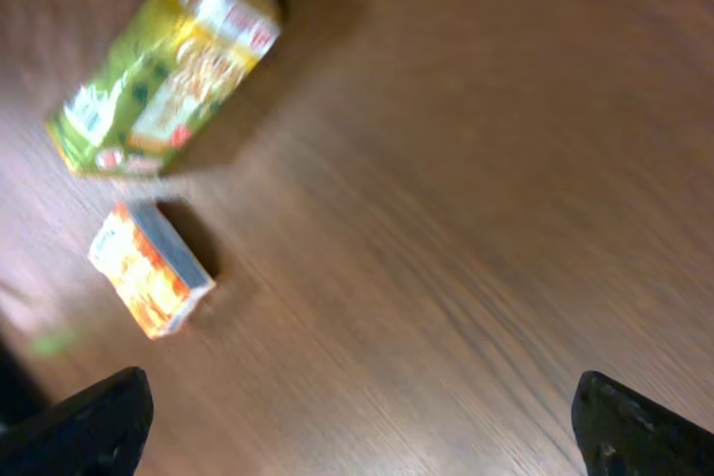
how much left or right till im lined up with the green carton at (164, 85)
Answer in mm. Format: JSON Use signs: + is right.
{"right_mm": -101}
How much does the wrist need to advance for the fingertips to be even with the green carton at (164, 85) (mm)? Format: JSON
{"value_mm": 161}
